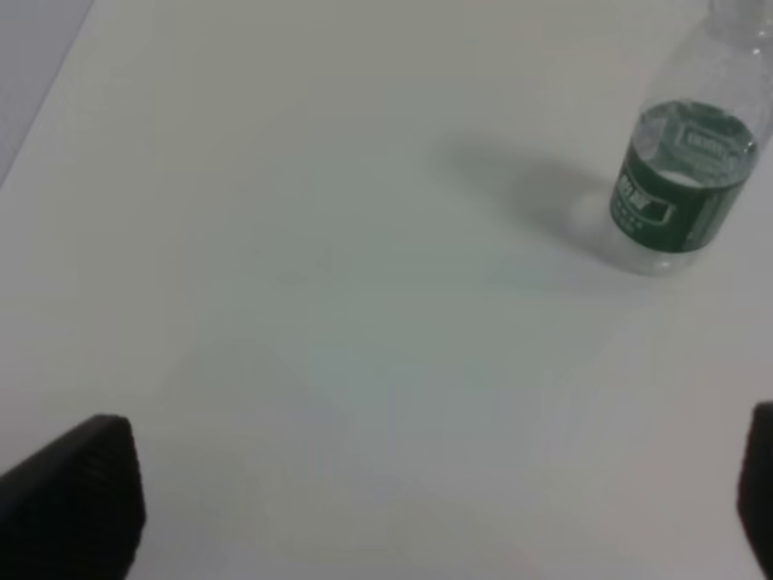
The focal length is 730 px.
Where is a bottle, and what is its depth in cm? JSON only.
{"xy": [704, 126], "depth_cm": 35.3}
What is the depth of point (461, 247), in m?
0.433
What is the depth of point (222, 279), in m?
0.425
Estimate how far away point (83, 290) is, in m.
0.424
